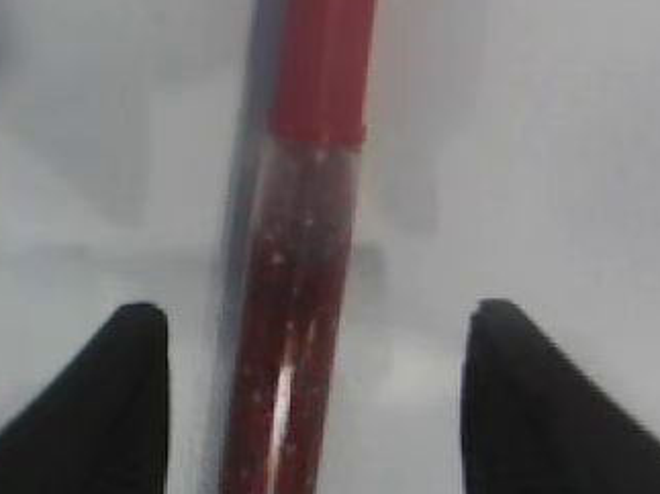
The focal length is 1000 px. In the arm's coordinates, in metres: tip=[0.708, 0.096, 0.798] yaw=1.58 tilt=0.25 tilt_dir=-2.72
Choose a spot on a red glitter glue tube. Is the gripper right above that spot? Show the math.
Red glitter glue tube: pixel (301, 266)
Going straight down, the gripper lands at: (328, 314)
Gap right in the image ≈ -0.004 m
Gap up in the image ≈ 0.007 m
Image right, in the arm's axes = (cos(yaw), sin(yaw)) = (cos(1.58), sin(1.58)) = (-0.009, 1.000)
Image up, in the arm's axes = (-sin(yaw), cos(yaw)) = (-1.000, -0.009)
Move = gap right × image right + gap up × image up = -0.004 × (-0.009, 1.000) + 0.007 × (-1.000, -0.009) = (-0.007, -0.004) m
Goal = tip + move = (0.708, 0.096) + (-0.007, -0.004) = (0.701, 0.092) m
Distance to move = √((-0.007)² + (-0.004)²) = 0.008 m
Lined up (within 0.02 m)? 0.008 < 0.02, so yes
